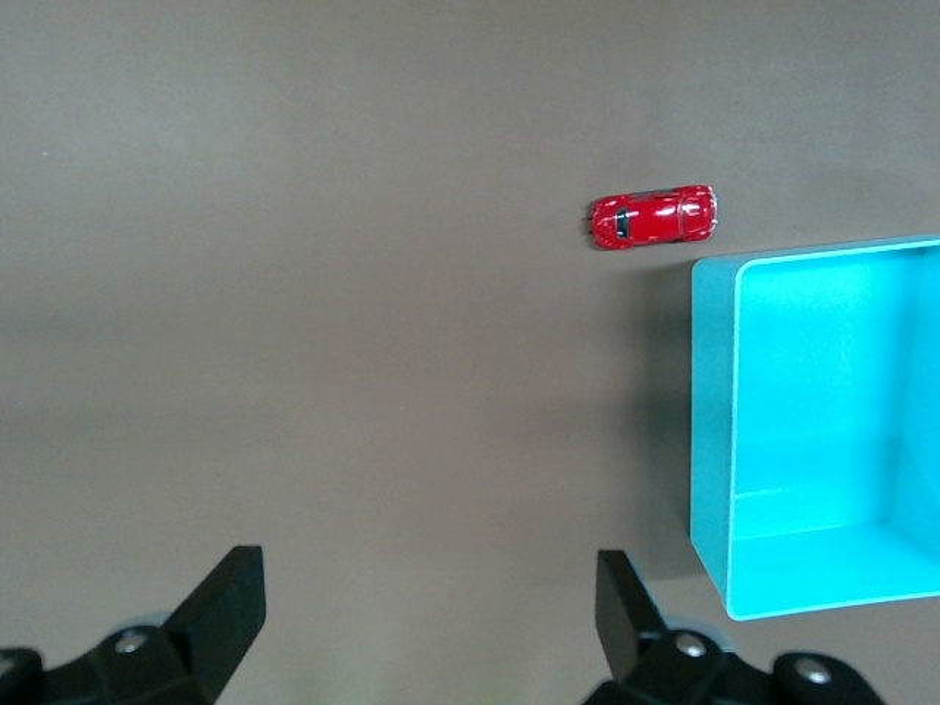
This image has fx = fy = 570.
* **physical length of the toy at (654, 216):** 11 centimetres
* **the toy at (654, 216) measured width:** 4 centimetres
